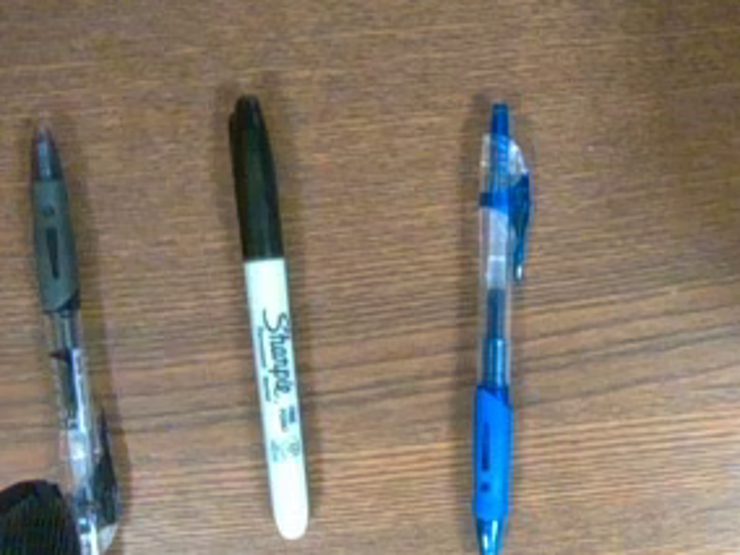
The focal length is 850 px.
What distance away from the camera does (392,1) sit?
0.883ft

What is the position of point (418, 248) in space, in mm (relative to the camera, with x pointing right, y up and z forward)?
(16, 9, 271)

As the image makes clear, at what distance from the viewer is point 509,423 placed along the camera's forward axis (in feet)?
0.862

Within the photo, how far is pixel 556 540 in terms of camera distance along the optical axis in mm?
270

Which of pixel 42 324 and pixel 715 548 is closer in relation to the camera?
pixel 715 548

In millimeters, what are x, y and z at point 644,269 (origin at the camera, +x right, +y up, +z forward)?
(89, 2, 264)

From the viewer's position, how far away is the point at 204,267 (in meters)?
0.279

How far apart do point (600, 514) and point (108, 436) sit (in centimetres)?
15.8

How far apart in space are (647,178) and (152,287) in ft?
0.529

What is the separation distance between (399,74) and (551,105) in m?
0.050

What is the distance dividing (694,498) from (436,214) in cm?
12.4

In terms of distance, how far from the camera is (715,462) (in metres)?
0.264

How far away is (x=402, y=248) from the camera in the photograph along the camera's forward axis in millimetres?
272

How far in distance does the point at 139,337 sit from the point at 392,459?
0.089 meters

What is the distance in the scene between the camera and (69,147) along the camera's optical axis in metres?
0.282

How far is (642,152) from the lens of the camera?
10.33 inches

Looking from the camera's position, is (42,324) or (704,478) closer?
(704,478)

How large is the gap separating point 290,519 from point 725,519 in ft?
0.455

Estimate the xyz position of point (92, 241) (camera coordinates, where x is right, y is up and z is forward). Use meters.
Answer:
(-0.086, 0.012, 0.282)

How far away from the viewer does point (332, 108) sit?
10.73 inches
